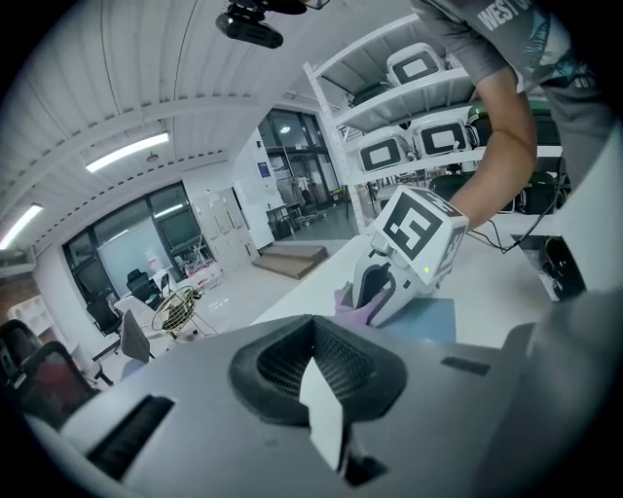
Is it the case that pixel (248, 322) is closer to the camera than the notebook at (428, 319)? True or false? False.
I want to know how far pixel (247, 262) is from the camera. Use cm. Roughly 322.4 cm.
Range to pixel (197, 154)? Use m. Roughly 2.472 m.
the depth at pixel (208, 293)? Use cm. Roughly 256.5 cm.
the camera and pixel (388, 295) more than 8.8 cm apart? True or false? True.
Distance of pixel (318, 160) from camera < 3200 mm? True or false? False.
